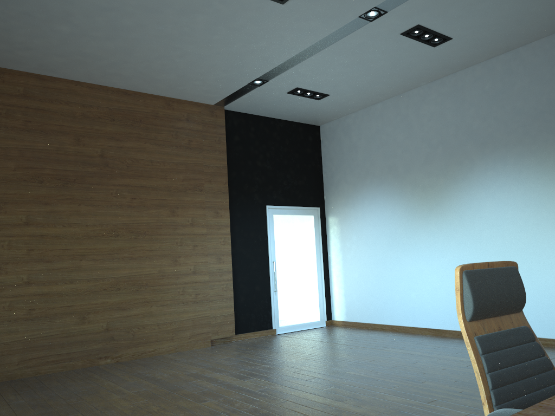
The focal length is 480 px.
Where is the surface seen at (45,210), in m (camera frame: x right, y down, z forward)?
(-2.87, -0.24, 5.94)

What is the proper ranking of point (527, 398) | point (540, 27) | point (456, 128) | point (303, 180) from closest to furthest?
1. point (527, 398)
2. point (540, 27)
3. point (456, 128)
4. point (303, 180)

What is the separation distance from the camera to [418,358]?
5504 millimetres

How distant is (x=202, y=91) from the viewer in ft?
22.8

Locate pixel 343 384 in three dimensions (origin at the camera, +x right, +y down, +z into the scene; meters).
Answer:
(0.62, 1.45, 4.52)

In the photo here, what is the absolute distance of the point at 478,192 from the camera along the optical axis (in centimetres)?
648

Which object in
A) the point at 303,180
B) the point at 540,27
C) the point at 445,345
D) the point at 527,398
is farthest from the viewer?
the point at 303,180

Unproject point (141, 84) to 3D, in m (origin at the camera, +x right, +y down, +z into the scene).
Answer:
(-1.86, -1.99, 6.57)

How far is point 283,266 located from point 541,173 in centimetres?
414

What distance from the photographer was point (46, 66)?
19.2 ft

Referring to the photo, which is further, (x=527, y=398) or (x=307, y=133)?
(x=307, y=133)

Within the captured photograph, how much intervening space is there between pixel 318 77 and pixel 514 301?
5.36 m

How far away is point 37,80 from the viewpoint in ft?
19.8

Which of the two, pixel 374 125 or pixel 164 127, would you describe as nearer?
pixel 164 127

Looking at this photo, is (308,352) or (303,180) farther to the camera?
(303,180)

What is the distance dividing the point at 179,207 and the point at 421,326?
13.2ft

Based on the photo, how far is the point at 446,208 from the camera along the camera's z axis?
22.5 ft

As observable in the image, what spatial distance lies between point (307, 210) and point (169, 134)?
2.86 metres

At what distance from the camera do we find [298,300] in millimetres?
8363

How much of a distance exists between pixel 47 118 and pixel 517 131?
5930mm

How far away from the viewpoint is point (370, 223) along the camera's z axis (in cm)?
802

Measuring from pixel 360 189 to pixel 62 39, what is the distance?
16.4ft

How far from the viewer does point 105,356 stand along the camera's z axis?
6.19 metres
